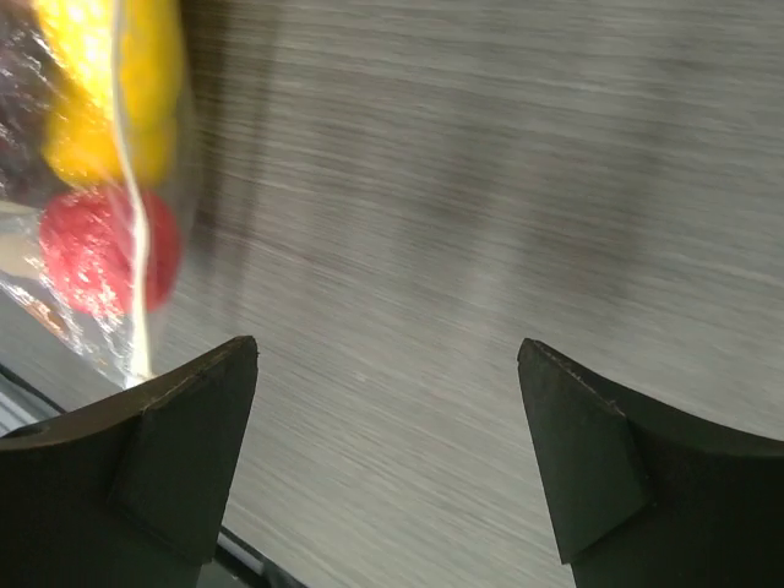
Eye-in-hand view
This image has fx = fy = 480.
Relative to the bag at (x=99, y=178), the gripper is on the right.
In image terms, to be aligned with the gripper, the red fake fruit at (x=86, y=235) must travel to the right.
